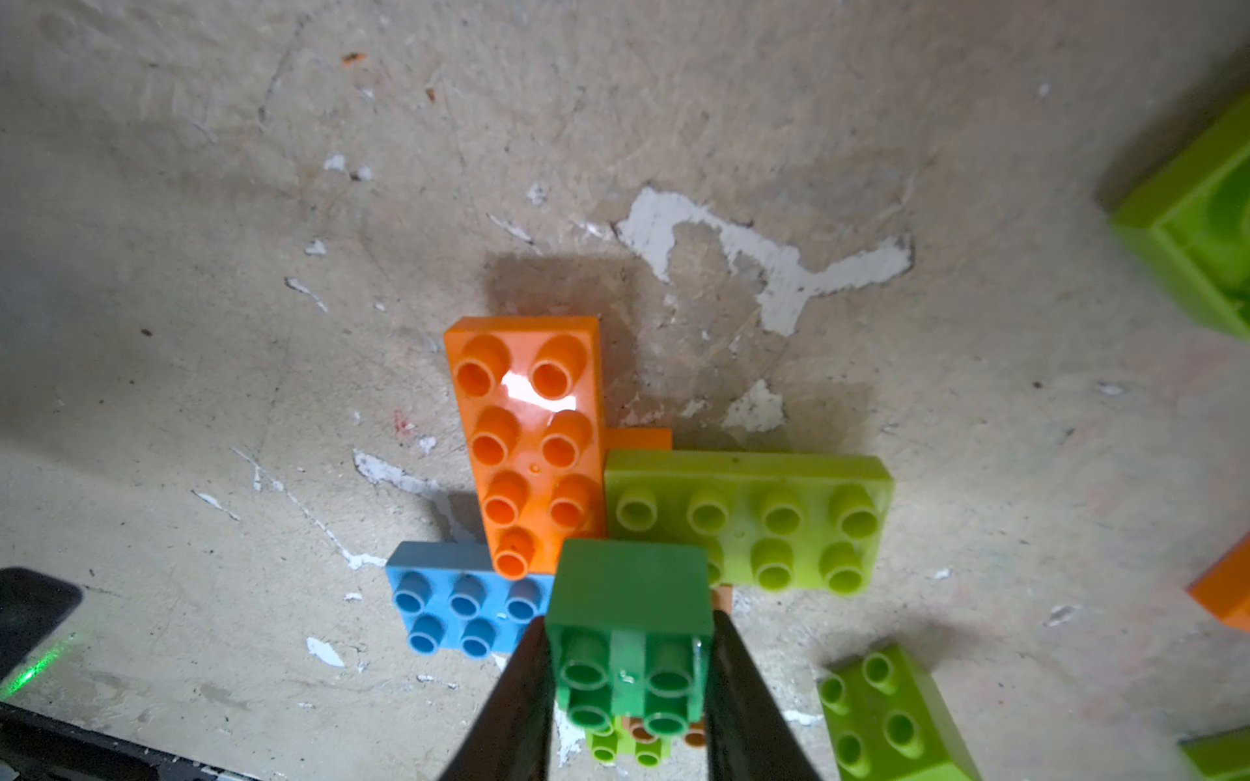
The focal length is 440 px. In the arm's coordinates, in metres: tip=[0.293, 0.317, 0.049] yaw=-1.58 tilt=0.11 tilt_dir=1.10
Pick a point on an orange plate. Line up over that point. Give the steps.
Orange plate: pixel (527, 433)
Going straight down, the gripper lands at: (625, 638)
Error right in the picture ≈ -0.024 m
Error up in the picture ≈ 0.036 m
Picture right, in the arm's axes = (cos(yaw), sin(yaw)) = (cos(-1.58), sin(-1.58)) = (-0.009, -1.000)
Picture up, in the arm's axes = (-sin(yaw), cos(yaw)) = (1.000, -0.009)
Move = error right × picture right + error up × picture up = -0.024 × (-0.009, -1.000) + 0.036 × (1.000, -0.009) = (0.036, 0.024) m
Goal = tip + move = (0.293, 0.317) + (0.036, 0.024) = (0.329, 0.341) m
Distance to move = √(0.036² + 0.024²) = 0.043 m
Lined up already (within 0.02 m)? 0.043 ≥ 0.02, so no
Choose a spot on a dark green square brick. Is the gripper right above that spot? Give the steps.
Dark green square brick: pixel (628, 635)
Going straight down, the gripper lands at: (625, 638)
Error right in the picture ≈ 0.001 m
Error up in the picture ≈ 0.011 m
Picture right, in the arm's axes = (cos(yaw), sin(yaw)) = (cos(-1.58), sin(-1.58)) = (-0.009, -1.000)
Picture up, in the arm's axes = (-sin(yaw), cos(yaw)) = (1.000, -0.009)
Move = error right × picture right + error up × picture up = 0.001 × (-0.009, -1.000) + 0.011 × (1.000, -0.009) = (0.011, -0.001) m
Goal = tip + move = (0.293, 0.317) + (0.011, -0.001) = (0.304, 0.316) m
Distance to move = √(0.011² + (-0.001)²) = 0.011 m
Lined up (within 0.02 m)? 0.011 < 0.02, so yes
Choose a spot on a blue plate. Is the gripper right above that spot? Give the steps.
Blue plate: pixel (459, 602)
Going straight down, the gripper lands at: (625, 638)
Error right in the picture ≈ -0.048 m
Error up in the picture ≈ -0.015 m, ignoring height (the point only appears above the landing spot because of the viewpoint)
Picture right, in the arm's axes = (cos(yaw), sin(yaw)) = (cos(-1.58), sin(-1.58)) = (-0.009, -1.000)
Picture up, in the arm's axes = (-sin(yaw), cos(yaw)) = (1.000, -0.009)
Move = error right × picture right + error up × picture up = -0.048 × (-0.009, -1.000) + (-0.015) × (1.000, -0.009) = (-0.015, 0.048) m
Goal = tip + move = (0.293, 0.317) + (-0.015, 0.048) = (0.278, 0.365) m
Distance to move = √((-0.015)² + 0.048²) = 0.050 m
Lined up (within 0.02 m)? 0.050 ≥ 0.02, so no
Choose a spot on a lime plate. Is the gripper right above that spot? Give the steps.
Lime plate: pixel (745, 517)
Going straight down, the gripper lands at: (625, 638)
Error right in the picture ≈ 0.025 m
Error up in the picture ≈ 0.019 m
Picture right, in the arm's axes = (cos(yaw), sin(yaw)) = (cos(-1.58), sin(-1.58)) = (-0.009, -1.000)
Picture up, in the arm's axes = (-sin(yaw), cos(yaw)) = (1.000, -0.009)
Move = error right × picture right + error up × picture up = 0.025 × (-0.009, -1.000) + 0.019 × (1.000, -0.009) = (0.019, -0.025) m
Goal = tip + move = (0.293, 0.317) + (0.019, -0.025) = (0.312, 0.292) m
Distance to move = √(0.019² + (-0.025)²) = 0.031 m
Lined up (within 0.02 m)? 0.031 ≥ 0.02, so no
